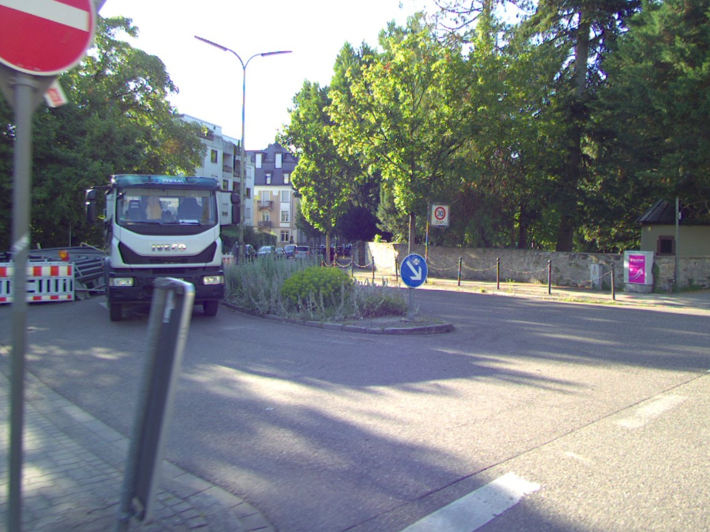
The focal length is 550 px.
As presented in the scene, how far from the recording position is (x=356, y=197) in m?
43.6

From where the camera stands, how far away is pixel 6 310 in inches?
481

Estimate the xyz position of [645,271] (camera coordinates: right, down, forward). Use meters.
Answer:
(8.85, 0.14, 17.41)

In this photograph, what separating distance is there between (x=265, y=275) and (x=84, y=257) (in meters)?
7.21

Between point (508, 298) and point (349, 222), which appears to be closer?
point (508, 298)

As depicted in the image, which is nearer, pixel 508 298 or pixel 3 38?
pixel 3 38

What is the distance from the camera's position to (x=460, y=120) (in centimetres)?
1965

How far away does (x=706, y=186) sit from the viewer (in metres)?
22.8

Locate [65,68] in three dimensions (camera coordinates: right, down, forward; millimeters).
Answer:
(-1288, -846, 2316)

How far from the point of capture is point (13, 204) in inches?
813

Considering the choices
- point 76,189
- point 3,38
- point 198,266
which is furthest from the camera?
point 76,189

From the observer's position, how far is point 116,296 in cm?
988

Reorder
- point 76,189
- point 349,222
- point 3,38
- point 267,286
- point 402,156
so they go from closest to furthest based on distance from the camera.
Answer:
point 3,38 < point 267,286 < point 76,189 < point 402,156 < point 349,222

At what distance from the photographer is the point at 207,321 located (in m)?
10.6

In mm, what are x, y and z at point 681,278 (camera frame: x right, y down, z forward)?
(9752, 340, 17174)

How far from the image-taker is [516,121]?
65.4ft

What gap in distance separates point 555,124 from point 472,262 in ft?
21.8

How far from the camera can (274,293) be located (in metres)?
11.7

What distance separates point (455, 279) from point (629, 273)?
7.01 meters

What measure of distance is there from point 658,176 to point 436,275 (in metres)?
10.0

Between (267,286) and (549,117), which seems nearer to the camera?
(267,286)

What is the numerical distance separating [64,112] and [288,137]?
1261cm

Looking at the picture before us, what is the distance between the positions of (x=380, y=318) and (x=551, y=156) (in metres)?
14.6
